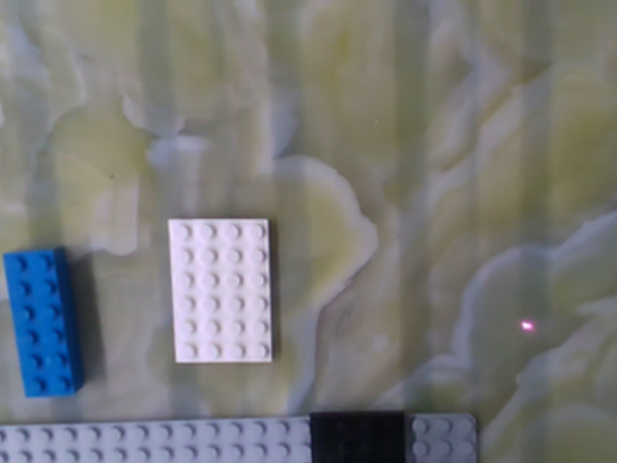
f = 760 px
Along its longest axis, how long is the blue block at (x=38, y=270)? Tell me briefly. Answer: close to 47 millimetres
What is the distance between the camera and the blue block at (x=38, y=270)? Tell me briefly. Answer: The blue block at (x=38, y=270) sits about 241 millimetres away.
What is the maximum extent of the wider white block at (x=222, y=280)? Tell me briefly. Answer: Approximately 47 millimetres.
